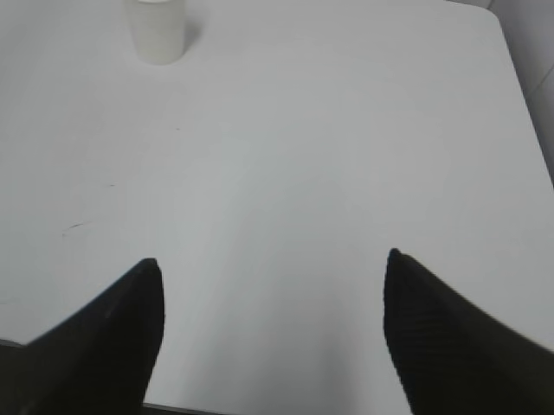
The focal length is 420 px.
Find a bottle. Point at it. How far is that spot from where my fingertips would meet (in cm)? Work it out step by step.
Where the fingertips would meet: pixel (274, 280), depth ≈ 12.1 cm
Bottle: pixel (157, 21), depth ≈ 43.0 cm
Ahead = object depth − fingertip depth = 43.0 − 12.1 = 30.9 cm
Right of the fingertips ≈ -12.1 cm
Down from the fingertips ≈ -19.7 cm
Distance = √(ahead² + right² + down²) = √(30.9² + (-12.1)² + (-19.7)²) = 38.6 cm
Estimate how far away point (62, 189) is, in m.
0.37
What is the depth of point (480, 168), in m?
0.44
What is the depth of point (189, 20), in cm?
53.9
